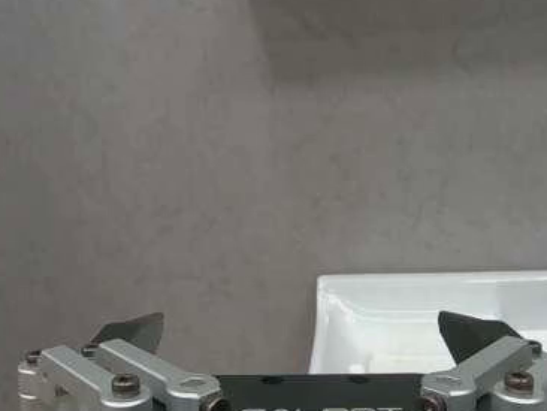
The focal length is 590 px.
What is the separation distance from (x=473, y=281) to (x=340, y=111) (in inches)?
10.12

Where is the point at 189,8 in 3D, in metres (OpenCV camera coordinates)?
(-0.101, -0.235, 0.691)

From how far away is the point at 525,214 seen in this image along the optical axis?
699 millimetres

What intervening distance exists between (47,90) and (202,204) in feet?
0.798

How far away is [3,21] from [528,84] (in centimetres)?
63.6

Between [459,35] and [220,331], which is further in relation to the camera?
[220,331]

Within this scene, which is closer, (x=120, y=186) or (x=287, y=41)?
(x=287, y=41)

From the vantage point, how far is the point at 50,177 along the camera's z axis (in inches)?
29.95

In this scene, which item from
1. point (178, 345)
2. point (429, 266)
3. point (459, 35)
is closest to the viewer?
point (459, 35)

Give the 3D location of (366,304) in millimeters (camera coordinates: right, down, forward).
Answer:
(112, 119, 711)

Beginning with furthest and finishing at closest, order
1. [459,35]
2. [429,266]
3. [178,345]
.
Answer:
[178,345] > [429,266] > [459,35]

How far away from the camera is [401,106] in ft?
2.255

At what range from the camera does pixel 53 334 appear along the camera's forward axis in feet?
2.677

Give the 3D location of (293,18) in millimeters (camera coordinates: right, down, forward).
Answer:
(23, -218, 679)

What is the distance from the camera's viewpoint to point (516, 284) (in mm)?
691

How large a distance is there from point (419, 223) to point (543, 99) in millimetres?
201

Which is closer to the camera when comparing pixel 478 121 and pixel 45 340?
pixel 478 121

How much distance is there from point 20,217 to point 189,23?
34.4 cm

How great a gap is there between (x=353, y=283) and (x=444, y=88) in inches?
10.01

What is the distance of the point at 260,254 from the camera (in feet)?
2.466

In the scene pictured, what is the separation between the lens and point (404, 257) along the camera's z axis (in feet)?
2.393

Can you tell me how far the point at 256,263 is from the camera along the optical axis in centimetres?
75.5

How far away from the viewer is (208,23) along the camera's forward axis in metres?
0.692
